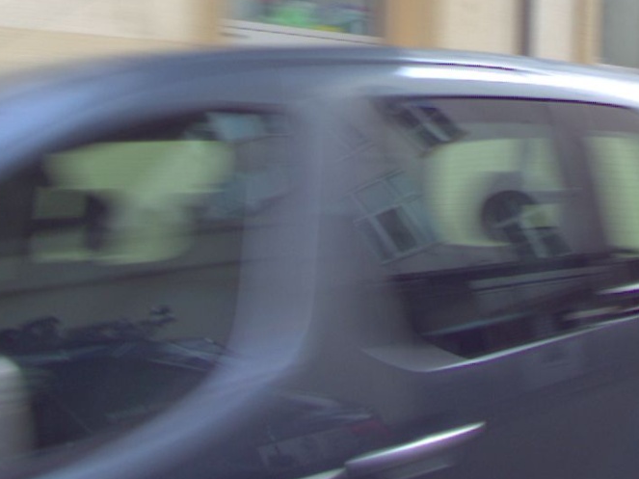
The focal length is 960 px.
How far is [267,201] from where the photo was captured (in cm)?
295

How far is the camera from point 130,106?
163cm

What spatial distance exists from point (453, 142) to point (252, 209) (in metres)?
1.33

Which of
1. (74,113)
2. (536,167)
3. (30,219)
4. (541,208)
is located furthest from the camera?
(30,219)

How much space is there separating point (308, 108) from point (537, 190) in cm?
88

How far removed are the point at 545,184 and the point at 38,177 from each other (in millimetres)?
1169

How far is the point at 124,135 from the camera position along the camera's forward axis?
1.60 meters

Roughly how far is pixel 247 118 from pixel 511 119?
2.43ft

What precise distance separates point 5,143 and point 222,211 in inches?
75.4

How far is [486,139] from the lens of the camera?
225 centimetres

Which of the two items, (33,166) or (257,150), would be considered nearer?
(33,166)

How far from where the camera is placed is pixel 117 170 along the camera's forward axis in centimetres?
160

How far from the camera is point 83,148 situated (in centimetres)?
156

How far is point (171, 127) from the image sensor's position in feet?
5.48

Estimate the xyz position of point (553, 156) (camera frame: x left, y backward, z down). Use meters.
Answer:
(-0.55, -2.24, -0.19)

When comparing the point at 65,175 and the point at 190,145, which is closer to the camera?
the point at 65,175

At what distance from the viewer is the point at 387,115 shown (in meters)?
1.83

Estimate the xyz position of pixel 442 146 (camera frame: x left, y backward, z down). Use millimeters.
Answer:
(-278, -2150, -204)

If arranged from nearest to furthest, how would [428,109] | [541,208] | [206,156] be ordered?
[206,156] < [428,109] < [541,208]

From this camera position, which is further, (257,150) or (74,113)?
(257,150)

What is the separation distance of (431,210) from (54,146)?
137cm

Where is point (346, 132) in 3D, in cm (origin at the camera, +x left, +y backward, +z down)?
(-5, -201, -22)

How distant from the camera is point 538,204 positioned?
8.41ft
